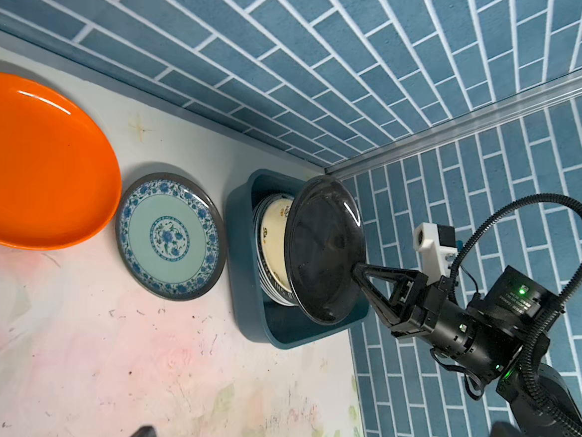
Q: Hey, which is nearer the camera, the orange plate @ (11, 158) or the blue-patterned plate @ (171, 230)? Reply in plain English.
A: Pretty sure it's the orange plate.
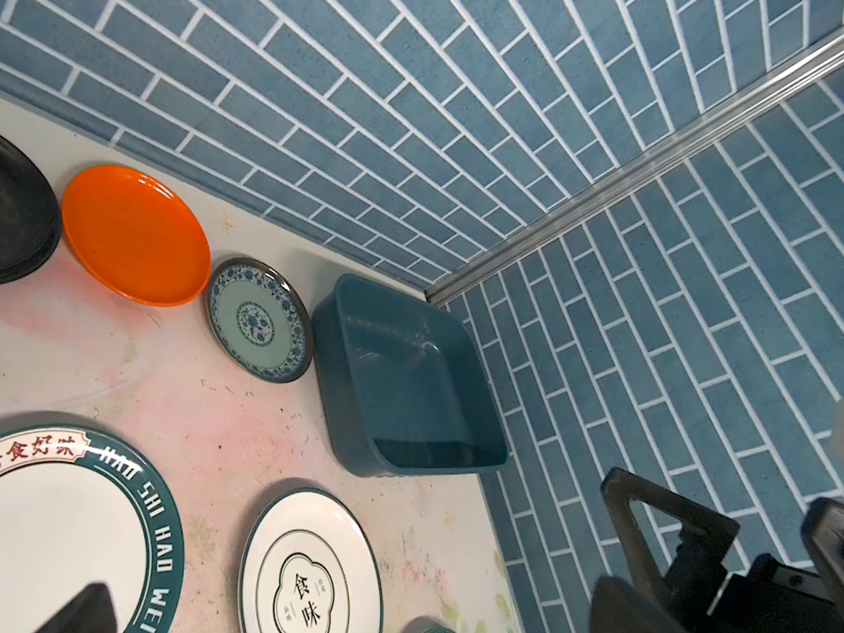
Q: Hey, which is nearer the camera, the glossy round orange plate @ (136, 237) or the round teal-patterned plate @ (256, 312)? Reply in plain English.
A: Pretty sure it's the glossy round orange plate.
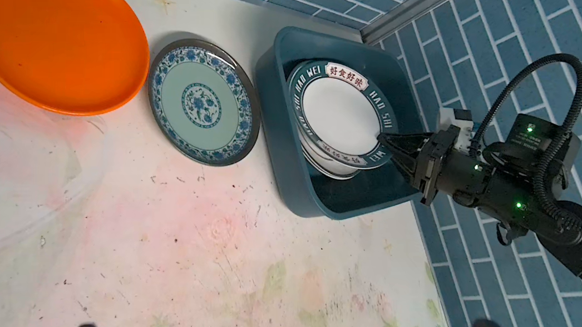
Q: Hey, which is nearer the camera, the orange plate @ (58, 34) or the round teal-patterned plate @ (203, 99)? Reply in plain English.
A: Pretty sure it's the orange plate.
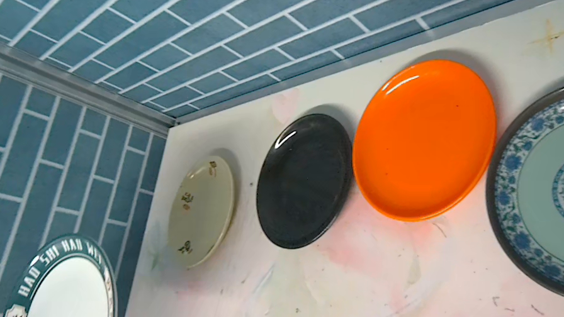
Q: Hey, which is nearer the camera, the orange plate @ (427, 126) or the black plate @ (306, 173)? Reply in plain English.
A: Pretty sure it's the orange plate.
